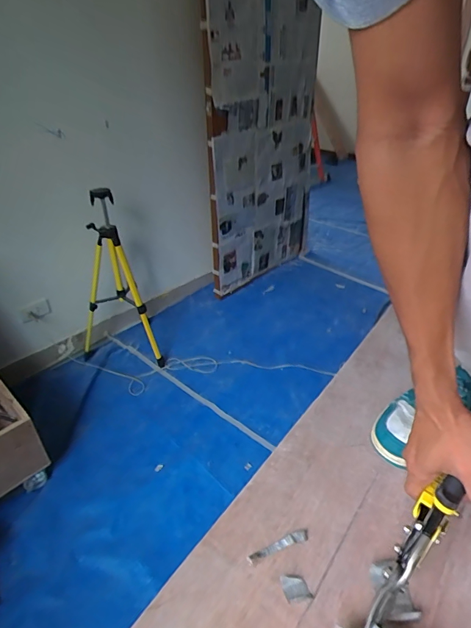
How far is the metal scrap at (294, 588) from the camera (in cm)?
41.6
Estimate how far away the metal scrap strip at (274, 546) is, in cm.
44.8
